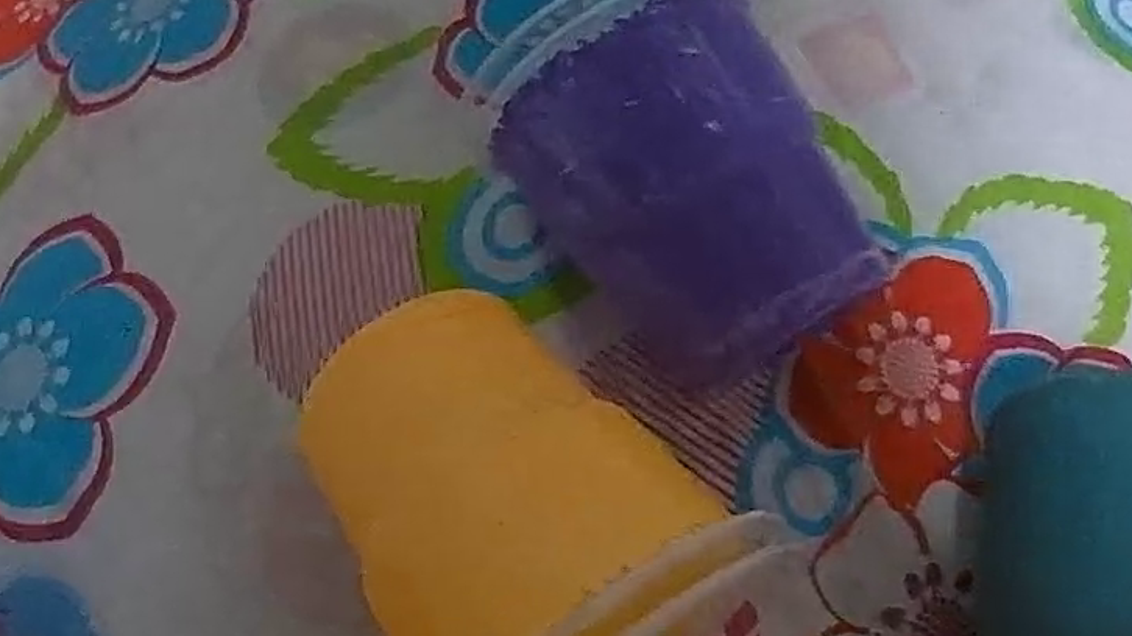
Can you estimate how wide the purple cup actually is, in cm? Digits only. 6
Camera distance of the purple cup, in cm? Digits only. 18
